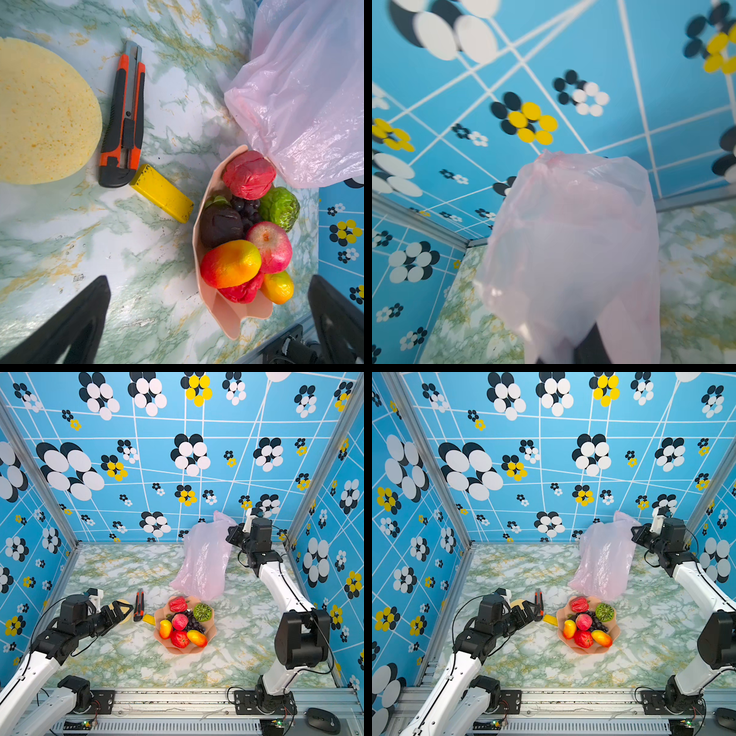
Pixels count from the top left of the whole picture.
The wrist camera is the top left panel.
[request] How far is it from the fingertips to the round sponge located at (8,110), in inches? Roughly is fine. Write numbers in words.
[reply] seven inches
